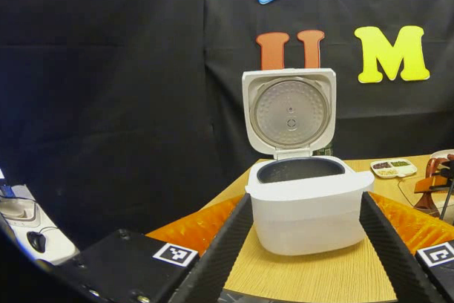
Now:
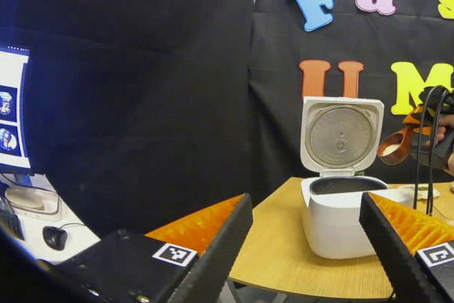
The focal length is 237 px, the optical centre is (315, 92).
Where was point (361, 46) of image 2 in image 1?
[321, 14]
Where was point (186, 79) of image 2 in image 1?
[138, 69]
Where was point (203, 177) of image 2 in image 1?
[171, 168]
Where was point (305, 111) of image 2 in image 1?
[245, 87]
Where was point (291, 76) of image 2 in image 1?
[249, 52]
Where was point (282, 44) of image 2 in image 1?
[237, 21]
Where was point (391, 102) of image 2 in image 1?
[357, 70]
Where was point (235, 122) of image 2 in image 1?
[197, 108]
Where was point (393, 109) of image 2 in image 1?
[360, 77]
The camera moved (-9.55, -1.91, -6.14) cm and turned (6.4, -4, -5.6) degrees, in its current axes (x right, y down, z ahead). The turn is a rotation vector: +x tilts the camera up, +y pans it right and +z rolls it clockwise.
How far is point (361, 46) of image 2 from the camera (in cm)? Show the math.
Same point in image 1: (321, 14)
Lens distortion: too large to triangulate
Depth by eye ≈ 110.6 cm
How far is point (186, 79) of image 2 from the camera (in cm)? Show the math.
Same point in image 1: (138, 69)
Lens distortion: too large to triangulate
Depth by eye ≈ 77.9 cm
